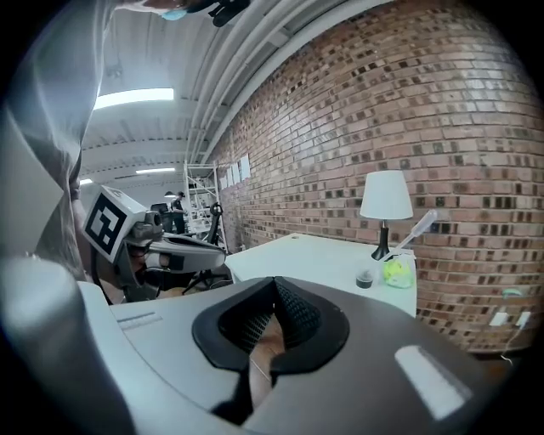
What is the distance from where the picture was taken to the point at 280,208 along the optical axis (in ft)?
3.755

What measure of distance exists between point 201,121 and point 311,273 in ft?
9.381

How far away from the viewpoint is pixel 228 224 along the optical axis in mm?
2345

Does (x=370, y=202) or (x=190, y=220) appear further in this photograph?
(x=190, y=220)

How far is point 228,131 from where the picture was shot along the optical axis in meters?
1.852

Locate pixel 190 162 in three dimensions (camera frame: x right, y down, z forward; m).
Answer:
(-2.688, -1.656, 3.538)

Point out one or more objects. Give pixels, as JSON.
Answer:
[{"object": "ceiling light", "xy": [132, 99]}]

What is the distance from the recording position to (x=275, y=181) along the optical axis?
1.146 m

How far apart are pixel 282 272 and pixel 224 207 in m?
2.143

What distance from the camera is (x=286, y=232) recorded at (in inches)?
44.92

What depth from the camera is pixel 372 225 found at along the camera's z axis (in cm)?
59.3

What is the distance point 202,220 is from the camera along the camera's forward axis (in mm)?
2530

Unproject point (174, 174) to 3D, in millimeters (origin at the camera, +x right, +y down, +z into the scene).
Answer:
(-3522, -1397, 3755)

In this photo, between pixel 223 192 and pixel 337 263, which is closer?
pixel 337 263

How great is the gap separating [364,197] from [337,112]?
0.572 metres

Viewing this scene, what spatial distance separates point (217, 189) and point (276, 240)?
2.109 meters

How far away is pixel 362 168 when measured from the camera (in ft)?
1.938

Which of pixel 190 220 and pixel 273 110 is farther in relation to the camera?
pixel 190 220
